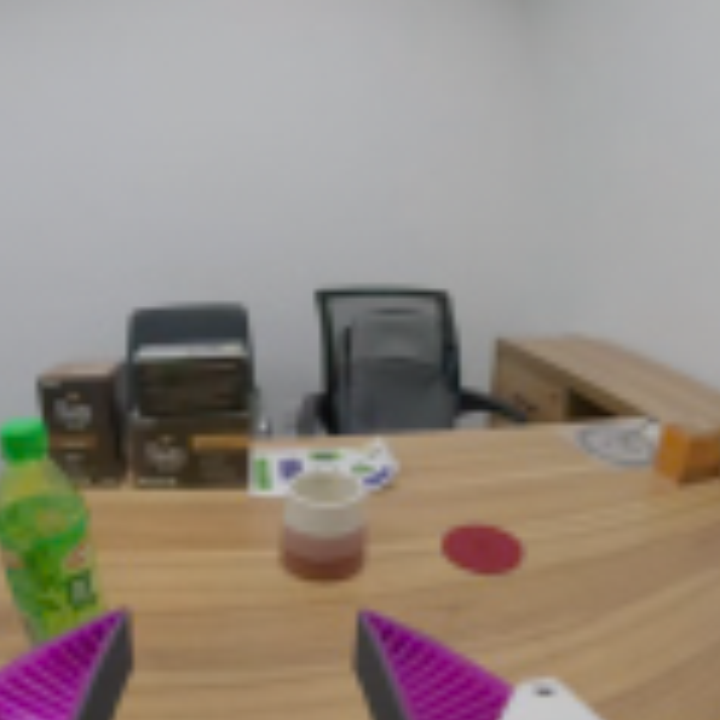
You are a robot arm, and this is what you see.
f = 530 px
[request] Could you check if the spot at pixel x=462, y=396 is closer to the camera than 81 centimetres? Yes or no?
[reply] no
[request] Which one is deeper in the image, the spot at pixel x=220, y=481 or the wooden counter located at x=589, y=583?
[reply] It would be the spot at pixel x=220, y=481.
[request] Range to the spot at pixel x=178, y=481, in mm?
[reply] Its depth is about 610 millimetres.
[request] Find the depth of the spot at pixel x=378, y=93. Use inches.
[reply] It's 69.6 inches away.
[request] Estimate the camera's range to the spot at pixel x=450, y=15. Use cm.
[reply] Looks like 175.8 centimetres.
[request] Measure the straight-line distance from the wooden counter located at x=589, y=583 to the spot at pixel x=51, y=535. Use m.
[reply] About 0.475 metres.
